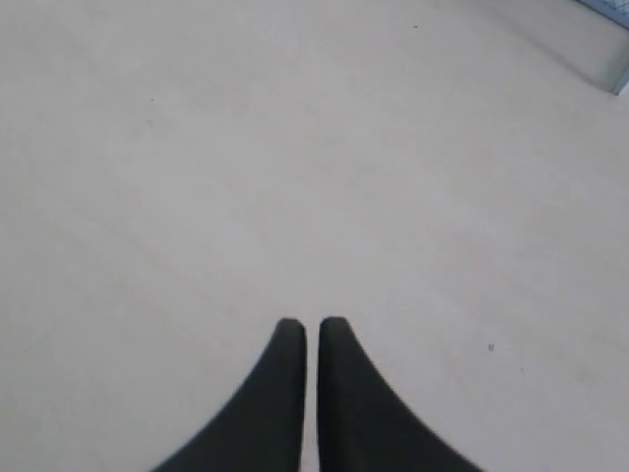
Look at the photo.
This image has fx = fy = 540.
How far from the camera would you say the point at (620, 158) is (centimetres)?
45.9
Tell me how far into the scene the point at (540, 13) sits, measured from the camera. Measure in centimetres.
52.9
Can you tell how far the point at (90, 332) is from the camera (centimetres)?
38.1
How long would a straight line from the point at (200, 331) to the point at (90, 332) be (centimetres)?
7.5
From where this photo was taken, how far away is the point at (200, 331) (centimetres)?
38.3
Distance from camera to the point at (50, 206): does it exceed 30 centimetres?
yes
